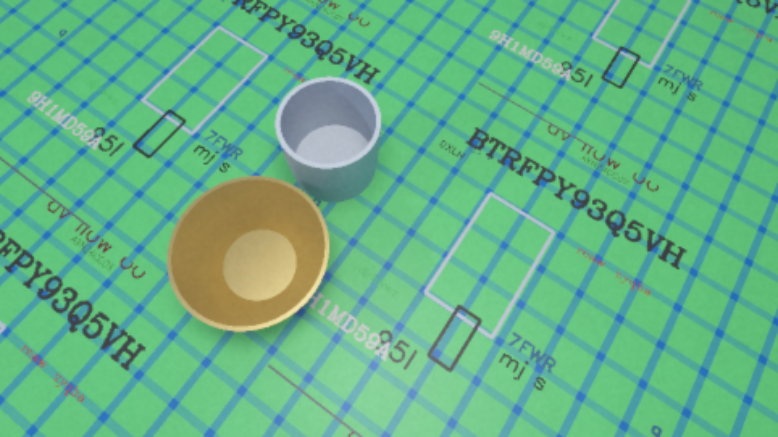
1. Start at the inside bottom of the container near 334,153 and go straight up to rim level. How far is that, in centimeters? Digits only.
5
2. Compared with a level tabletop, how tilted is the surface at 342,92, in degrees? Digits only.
89
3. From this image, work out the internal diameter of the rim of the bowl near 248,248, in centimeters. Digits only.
8
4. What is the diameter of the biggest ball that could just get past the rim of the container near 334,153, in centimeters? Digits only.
5
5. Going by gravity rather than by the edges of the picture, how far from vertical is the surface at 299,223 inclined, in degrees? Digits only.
32
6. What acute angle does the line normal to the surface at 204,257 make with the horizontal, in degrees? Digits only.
32
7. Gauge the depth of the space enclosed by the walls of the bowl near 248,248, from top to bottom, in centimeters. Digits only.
3
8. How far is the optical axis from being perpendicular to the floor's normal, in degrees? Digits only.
70
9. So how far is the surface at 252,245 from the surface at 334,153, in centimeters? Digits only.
8
